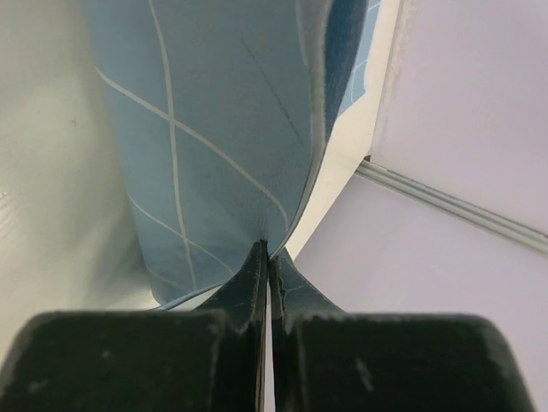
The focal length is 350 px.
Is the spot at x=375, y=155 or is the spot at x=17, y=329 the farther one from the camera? The spot at x=375, y=155
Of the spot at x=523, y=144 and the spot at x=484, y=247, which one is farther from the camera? The spot at x=484, y=247
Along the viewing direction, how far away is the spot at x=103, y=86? About 18.7 cm
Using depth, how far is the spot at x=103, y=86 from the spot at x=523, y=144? About 72.0 cm
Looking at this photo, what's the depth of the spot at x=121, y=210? About 25.2 cm
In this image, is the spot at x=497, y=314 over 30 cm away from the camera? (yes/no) Yes
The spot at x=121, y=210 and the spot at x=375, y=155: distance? About 73.8 cm
